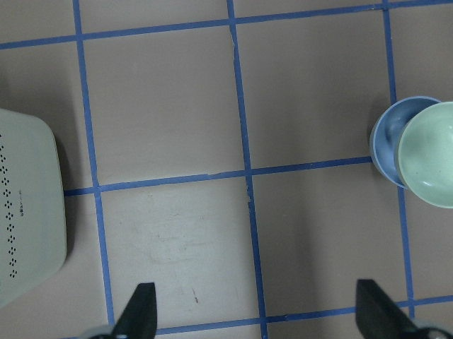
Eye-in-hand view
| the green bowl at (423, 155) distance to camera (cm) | 49.9 |
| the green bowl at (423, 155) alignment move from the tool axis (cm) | 28.2 to the right, then 4.3 up |
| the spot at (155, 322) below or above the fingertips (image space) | below |
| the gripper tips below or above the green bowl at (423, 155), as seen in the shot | below |
